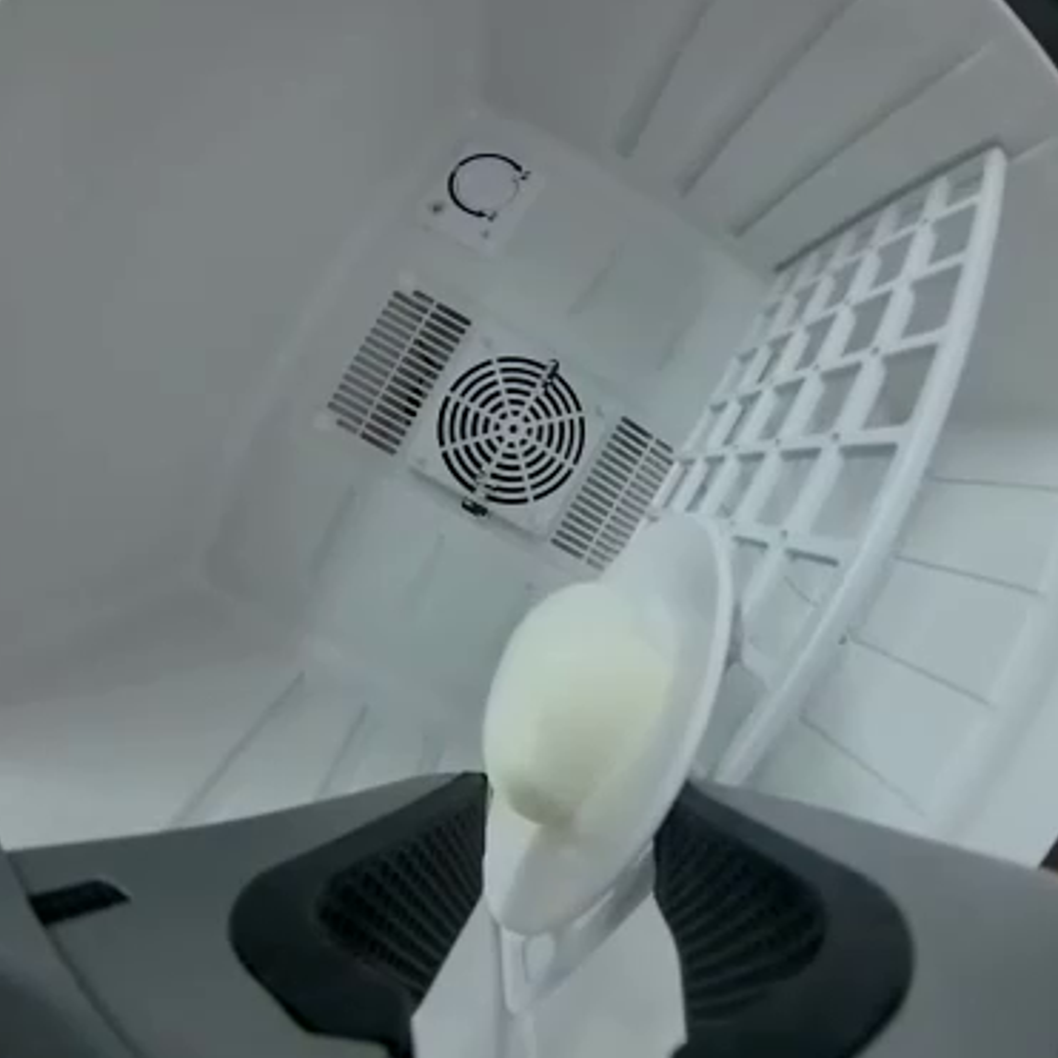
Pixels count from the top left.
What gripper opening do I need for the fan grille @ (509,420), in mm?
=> 82mm
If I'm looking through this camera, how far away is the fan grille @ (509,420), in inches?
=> 9.0in
